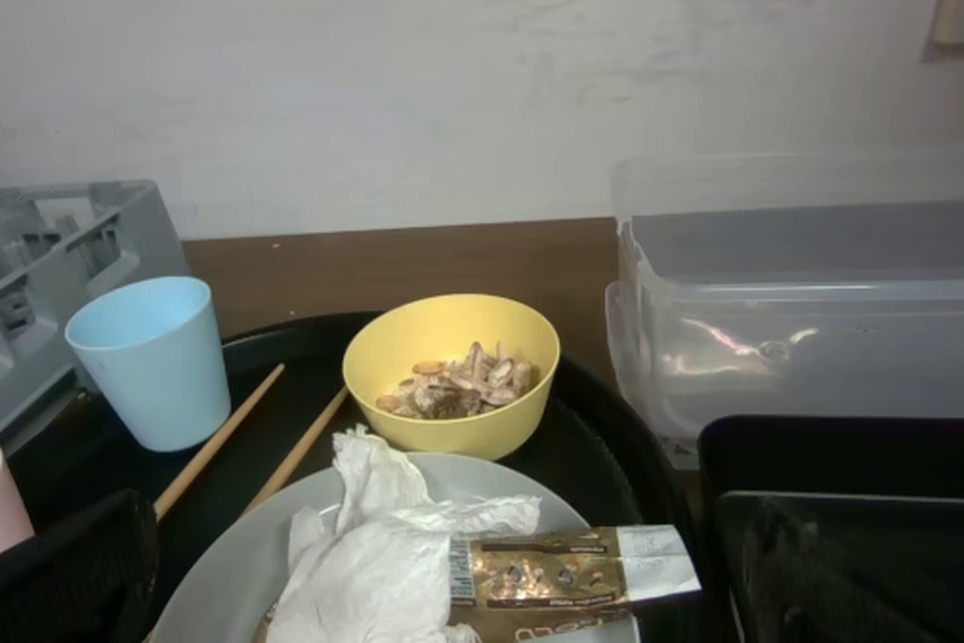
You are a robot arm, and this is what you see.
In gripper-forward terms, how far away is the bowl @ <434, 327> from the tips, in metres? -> 0.281
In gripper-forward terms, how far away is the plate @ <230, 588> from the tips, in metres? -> 0.119
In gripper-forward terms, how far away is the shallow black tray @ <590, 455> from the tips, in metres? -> 0.193
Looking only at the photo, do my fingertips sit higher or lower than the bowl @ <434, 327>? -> lower
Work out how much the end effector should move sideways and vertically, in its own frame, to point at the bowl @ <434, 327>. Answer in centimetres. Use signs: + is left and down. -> (1.0, 11.0)
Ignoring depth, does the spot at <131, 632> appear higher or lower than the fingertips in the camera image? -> lower
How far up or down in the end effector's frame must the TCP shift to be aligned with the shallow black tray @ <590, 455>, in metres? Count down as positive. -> 0.141
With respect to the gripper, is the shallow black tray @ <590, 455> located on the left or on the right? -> right
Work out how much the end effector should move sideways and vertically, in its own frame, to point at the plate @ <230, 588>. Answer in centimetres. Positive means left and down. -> (9.5, 15.5)
